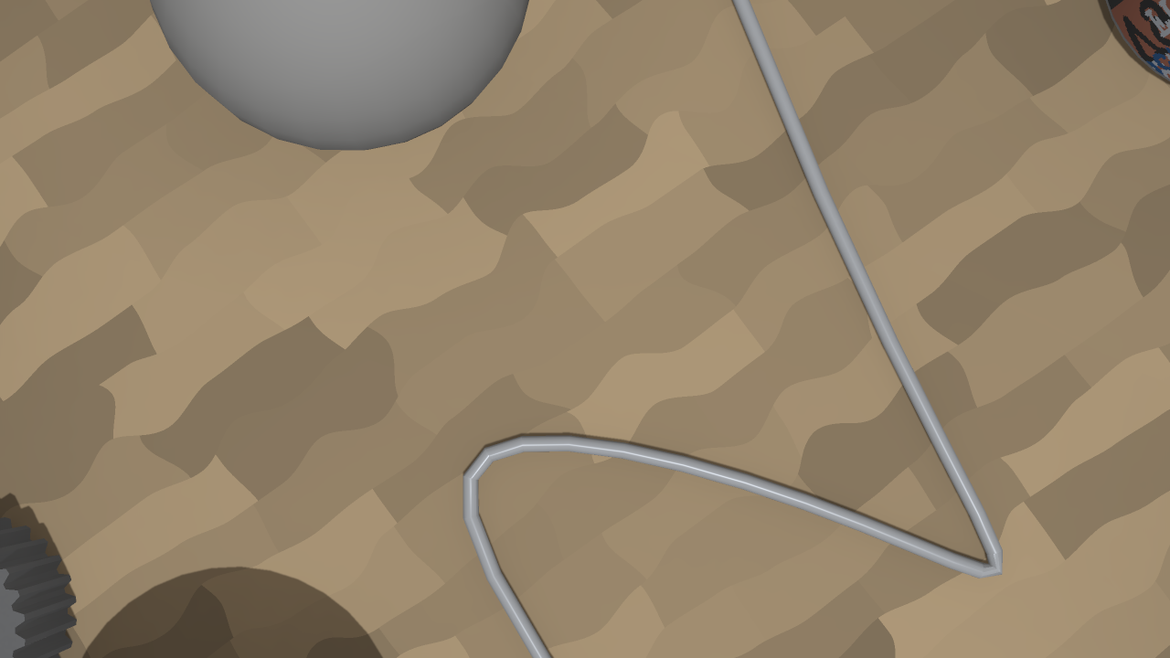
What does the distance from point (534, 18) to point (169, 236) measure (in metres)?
0.085

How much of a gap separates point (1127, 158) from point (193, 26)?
0.588ft

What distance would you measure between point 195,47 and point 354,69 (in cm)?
2.7

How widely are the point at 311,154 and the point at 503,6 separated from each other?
0.206 ft

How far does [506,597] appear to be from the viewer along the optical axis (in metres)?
0.237

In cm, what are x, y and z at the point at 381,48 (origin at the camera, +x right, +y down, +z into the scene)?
(-3.2, -4.4, 19.2)

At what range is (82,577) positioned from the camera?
241 millimetres

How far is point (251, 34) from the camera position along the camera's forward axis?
19.0cm

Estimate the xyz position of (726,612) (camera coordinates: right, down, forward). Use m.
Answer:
(0.028, 0.055, 0.240)

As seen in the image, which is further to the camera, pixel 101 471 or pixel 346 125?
pixel 101 471

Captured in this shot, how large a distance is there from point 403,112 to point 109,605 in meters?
0.115

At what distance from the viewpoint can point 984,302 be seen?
245 millimetres

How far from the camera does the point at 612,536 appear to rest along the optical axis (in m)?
0.241

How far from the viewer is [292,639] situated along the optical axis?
24.0 centimetres

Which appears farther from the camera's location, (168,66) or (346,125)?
(168,66)

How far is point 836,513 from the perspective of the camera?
23.8 cm

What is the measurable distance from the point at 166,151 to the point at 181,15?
0.188 ft

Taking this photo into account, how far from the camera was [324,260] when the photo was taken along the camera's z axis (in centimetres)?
24.5

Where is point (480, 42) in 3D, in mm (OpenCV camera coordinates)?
(-17, -47, 202)

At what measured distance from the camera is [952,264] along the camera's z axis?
0.245 meters

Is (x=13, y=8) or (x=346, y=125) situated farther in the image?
(x=13, y=8)
